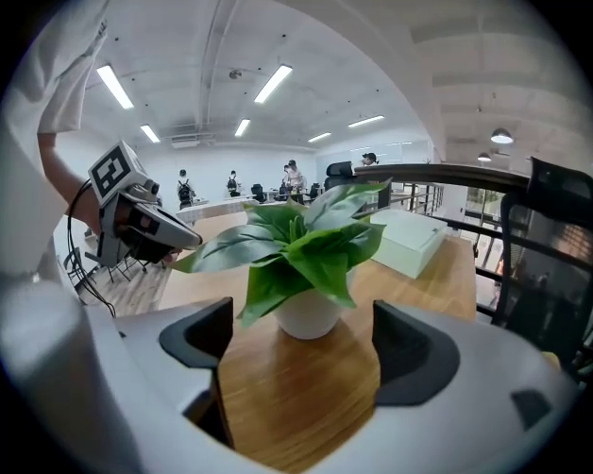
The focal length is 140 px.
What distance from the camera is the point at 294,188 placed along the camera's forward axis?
11.483 ft

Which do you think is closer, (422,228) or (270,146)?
(422,228)

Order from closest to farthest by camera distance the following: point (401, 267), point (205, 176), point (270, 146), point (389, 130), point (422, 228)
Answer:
point (401, 267) → point (422, 228) → point (389, 130) → point (205, 176) → point (270, 146)

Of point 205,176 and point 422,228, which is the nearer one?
point 422,228

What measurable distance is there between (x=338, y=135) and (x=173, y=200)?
7063mm

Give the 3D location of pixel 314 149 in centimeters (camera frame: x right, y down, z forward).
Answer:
(87.5, -425.0, 622.6)

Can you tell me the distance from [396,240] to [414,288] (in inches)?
3.76

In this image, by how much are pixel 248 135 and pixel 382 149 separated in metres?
5.08

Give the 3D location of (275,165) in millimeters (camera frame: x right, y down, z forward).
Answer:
(-970, -3200, 5964)

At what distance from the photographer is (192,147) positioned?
13.449 feet

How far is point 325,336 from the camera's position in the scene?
0.15 meters

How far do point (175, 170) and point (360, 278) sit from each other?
643.1 centimetres

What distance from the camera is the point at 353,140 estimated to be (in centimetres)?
478.0

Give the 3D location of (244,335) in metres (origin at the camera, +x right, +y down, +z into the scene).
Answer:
(-0.066, 0.123, 0.154)

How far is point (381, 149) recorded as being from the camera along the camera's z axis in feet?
13.44

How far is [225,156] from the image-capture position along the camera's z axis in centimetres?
481.3

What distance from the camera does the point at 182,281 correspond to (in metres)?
0.25

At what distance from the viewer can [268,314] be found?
0.18m

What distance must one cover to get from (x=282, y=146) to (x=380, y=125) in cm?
404.6

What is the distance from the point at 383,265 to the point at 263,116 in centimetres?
608.4

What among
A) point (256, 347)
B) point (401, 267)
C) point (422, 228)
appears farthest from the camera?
point (422, 228)

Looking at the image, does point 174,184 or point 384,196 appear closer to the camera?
point 384,196

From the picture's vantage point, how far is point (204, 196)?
15.644 ft
